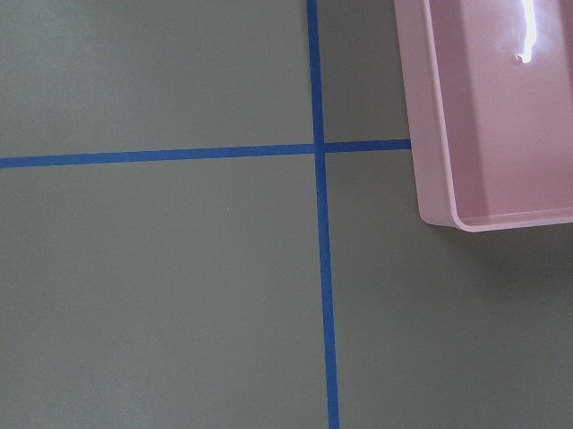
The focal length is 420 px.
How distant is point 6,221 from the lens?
1.312 feet

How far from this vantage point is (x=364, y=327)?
1.291 ft

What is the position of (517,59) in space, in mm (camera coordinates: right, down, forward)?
(225, -154, 406)

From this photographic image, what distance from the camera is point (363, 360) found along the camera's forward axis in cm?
39.2

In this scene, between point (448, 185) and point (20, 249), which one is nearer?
point (448, 185)

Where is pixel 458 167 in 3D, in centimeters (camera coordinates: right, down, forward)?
(16.5, -4.8, 40.0)

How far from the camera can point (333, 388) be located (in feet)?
1.281

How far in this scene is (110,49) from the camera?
1.343 feet

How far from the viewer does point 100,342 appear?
39.3 cm

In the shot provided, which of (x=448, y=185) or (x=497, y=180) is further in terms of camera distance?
(x=497, y=180)

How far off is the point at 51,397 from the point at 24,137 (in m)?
0.251

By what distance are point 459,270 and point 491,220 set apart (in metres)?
0.055

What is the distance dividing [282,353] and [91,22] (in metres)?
0.373

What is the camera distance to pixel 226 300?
0.395 metres

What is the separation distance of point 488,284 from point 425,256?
0.065 m

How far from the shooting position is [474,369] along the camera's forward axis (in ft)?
1.283

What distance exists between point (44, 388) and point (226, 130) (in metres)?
0.300

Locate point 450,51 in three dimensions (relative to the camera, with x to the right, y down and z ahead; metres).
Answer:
(0.160, -0.162, 0.406)

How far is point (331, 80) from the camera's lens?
1.335 ft

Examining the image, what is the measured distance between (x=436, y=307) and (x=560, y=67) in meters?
0.265
